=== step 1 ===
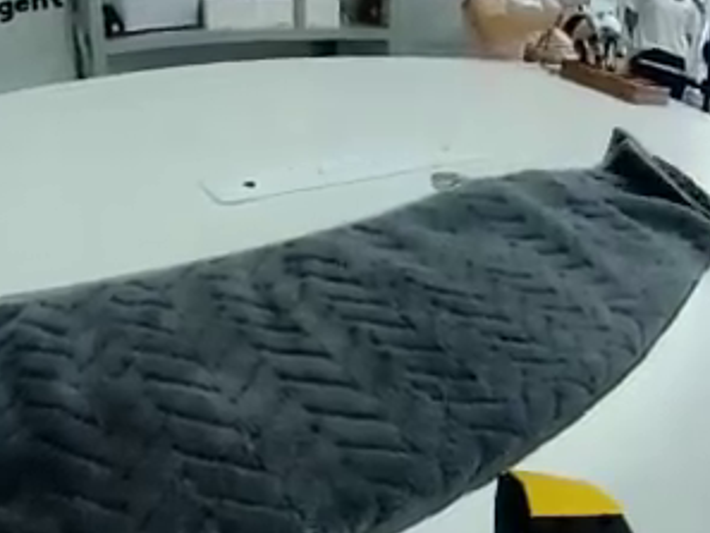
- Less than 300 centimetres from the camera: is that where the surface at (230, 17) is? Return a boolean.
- True
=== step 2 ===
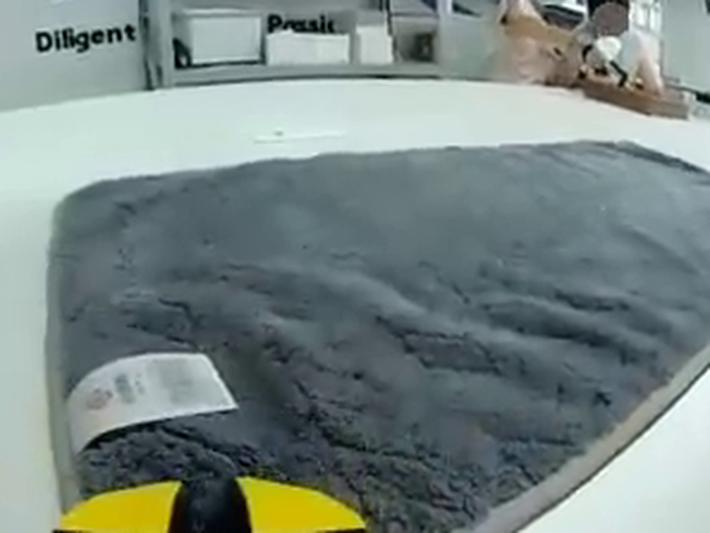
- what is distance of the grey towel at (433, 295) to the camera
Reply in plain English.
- The grey towel at (433, 295) appears at a camera distance of 22.3 centimetres.
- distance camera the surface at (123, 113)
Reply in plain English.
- In camera coordinates, the surface at (123, 113) has a depth of 68.0 centimetres.
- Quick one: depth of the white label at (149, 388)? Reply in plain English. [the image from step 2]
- The z-distance from the camera to the white label at (149, 388) is 14.9 centimetres.
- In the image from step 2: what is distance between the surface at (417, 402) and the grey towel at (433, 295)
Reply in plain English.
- The 3D distance between the surface at (417, 402) and the grey towel at (433, 295) comes to 7.2 centimetres.
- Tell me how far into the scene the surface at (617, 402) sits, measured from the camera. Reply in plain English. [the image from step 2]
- From where the picture was taken, the surface at (617, 402) is about 16.4 centimetres away.
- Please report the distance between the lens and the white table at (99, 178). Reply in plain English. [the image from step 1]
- The scene depth at the white table at (99, 178) is 37.3 centimetres.
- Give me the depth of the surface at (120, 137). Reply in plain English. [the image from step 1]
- The surface at (120, 137) appears at a camera distance of 47.2 centimetres.
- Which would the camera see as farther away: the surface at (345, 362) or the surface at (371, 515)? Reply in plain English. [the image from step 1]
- When the surface at (345, 362) and the surface at (371, 515) are compared by camera distance, the farther is the surface at (345, 362).
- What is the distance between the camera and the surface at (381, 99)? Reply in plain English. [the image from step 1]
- By my estimate, the surface at (381, 99) is 70.1 centimetres from the camera.
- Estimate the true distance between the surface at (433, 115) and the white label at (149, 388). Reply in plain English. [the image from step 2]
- The direct distance between the surface at (433, 115) and the white label at (149, 388) works out to 63.8 centimetres.
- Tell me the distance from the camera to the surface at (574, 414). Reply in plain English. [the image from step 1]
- The surface at (574, 414) is at a depth of 20.7 centimetres.
